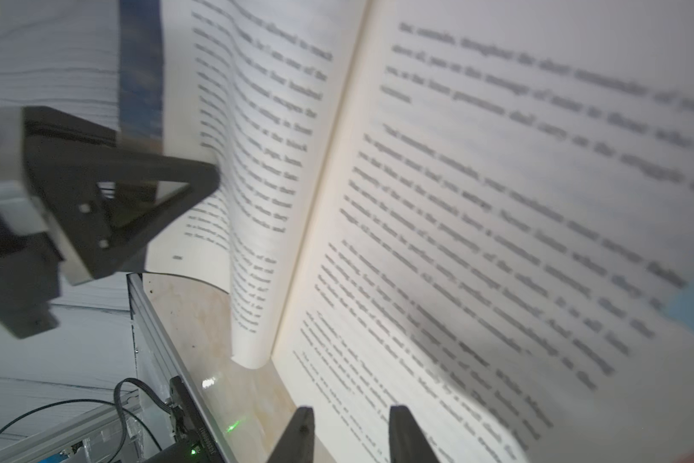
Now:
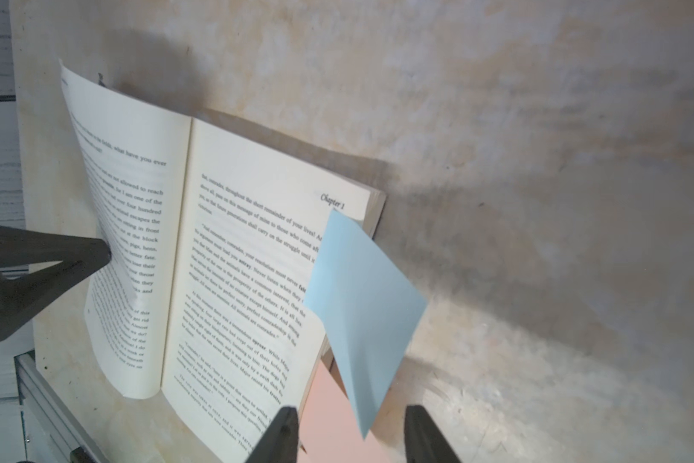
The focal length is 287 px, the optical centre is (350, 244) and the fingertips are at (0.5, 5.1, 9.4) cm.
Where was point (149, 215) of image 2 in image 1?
[304, 100]
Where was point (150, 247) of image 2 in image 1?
[294, 159]
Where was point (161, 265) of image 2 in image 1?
[302, 191]
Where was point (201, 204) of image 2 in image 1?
[388, 85]
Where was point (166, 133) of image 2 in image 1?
out of view
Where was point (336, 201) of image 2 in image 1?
out of view
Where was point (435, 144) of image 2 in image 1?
out of view
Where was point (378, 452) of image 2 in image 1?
out of view
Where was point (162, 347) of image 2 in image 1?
[281, 307]
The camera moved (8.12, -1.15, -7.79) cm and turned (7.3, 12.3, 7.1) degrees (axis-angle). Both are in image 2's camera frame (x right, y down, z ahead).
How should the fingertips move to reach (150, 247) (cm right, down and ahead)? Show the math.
In image 1: (294, 159)
Lens distortion: small
With the camera's turn undone = (294, 159) rotated by (-7.3, -12.3, -7.1) degrees = (220, 205)
Parallax in x = 220 − 150 = 70 px
Pixels from centre = 220 − 350 = -130 px
Depth = (focal length × move right − pixels from centre × move ahead) ÷ parallax = (287 × 8.12 − (-130) × (-7.79)) ÷ 70 = (2330.44 − 1012.7) ÷ 70 = 1317.74 ÷ 70 = 18.8 cm
Right of the camera = (x − centre x) × depth ÷ focal length = (150 − 350) × 18.8 ÷ 287 = -13.1 cm
Down from the camera = (y − centre y) × depth ÷ focal length = (247 − 244) × 18.8 ÷ 287 = 0.2 cm
From the fingertips = (right, down, depth) − fingertips = (-13.1, 0.2, 18.8) − (0.5, 5.1, 9.4) = (-13.6, -4.9, 9.4) cm
Between the fingers? no
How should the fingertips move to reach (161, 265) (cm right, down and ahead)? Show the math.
In image 1: (302, 191)
Lens distortion: small
With the camera's turn undone = (302, 191) rotated by (-7.3, -12.3, -7.1) degrees = (232, 237)
Parallax in x = 232 − 161 = 71 px
Pixels from centre = 232 − 350 = -118 px
Depth = (focal length × move right − pixels from centre × move ahead) ÷ parallax = (287 × 8.12 − (-118) × (-7.79)) ÷ 71 = (2330.44 − 919.22) ÷ 71 = 1411.22 ÷ 71 = 19.9 cm
Right of the camera ≈ -13.1 cm
Down from the camera ≈ 1.3 cm
From the fingertips = (right, down, depth) − fingertips = (-13.1, 1.3, 19.9) − (0.5, 5.1, 9.4) = (-13.6, -3.8, 10.5) cm
Between the fingers? no
